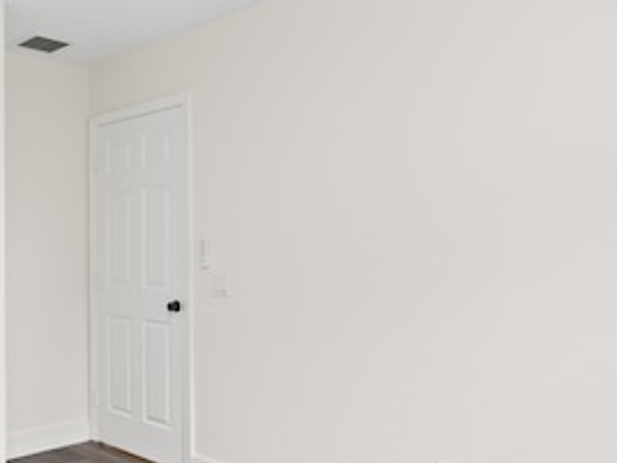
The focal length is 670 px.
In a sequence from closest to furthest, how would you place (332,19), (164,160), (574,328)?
(574,328) < (332,19) < (164,160)

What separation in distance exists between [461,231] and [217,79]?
1.54 metres

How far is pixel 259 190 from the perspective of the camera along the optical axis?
3.38 meters

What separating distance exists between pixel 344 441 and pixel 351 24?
1.83m

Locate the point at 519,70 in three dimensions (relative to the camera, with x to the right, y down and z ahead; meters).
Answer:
(0.71, -0.57, 2.68)

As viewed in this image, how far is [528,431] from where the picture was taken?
262 centimetres

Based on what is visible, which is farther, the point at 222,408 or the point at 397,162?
the point at 222,408

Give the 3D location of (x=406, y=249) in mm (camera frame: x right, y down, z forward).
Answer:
(366, 78, 2915)

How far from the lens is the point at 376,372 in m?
2.98

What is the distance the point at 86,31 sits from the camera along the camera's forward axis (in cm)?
359

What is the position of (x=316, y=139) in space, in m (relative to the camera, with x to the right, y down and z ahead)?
(0.01, -0.42, 3.20)

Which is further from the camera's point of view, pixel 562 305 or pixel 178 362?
pixel 178 362

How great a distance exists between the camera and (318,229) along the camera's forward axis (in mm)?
3163

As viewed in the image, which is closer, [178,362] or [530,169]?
[530,169]

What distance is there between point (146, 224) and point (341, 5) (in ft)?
5.32

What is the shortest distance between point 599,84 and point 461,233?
663 millimetres

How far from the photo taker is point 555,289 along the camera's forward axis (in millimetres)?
2582

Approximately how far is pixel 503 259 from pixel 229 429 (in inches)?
64.0

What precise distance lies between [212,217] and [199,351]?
2.39 ft

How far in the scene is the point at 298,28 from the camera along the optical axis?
3.27m

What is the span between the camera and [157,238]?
381 centimetres

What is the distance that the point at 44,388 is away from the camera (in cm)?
392

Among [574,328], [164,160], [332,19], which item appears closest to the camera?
[574,328]
